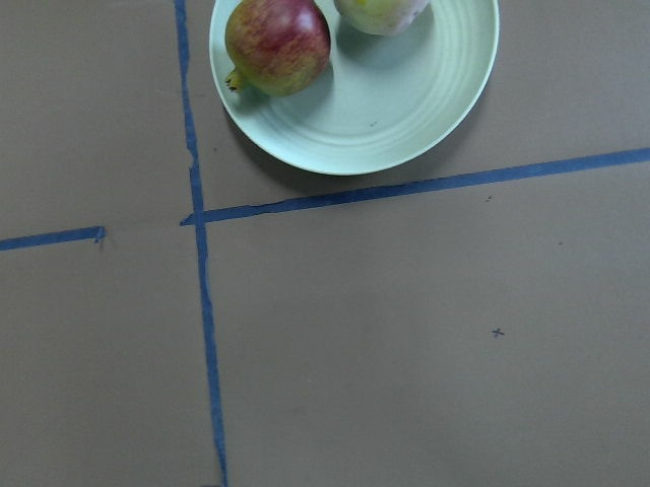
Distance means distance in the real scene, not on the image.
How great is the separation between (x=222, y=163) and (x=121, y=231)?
111mm

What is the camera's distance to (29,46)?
1.451 ft

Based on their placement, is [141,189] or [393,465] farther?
[141,189]

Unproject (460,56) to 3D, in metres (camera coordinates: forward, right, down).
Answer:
(0.376, 0.108, -0.149)

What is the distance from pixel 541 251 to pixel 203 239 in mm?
283

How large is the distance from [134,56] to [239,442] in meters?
0.357

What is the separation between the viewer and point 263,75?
34.5 cm

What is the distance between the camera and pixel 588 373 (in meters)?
0.368

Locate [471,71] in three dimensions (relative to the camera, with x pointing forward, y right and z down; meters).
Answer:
(0.368, 0.114, -0.134)

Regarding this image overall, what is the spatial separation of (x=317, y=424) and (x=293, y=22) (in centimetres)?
31.5

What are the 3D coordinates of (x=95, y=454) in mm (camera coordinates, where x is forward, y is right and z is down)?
(418, -206, 190)

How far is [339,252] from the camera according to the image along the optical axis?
0.397 meters

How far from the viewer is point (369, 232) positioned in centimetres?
39.4

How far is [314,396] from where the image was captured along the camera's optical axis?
395 millimetres

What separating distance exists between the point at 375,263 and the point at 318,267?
48 mm

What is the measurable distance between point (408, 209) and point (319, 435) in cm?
20.4

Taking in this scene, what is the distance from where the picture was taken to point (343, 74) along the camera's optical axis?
395mm

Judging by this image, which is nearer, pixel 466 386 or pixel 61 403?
pixel 466 386

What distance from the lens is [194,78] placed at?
0.420 m

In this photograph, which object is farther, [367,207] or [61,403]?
[61,403]

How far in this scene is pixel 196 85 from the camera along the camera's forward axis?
0.419 m
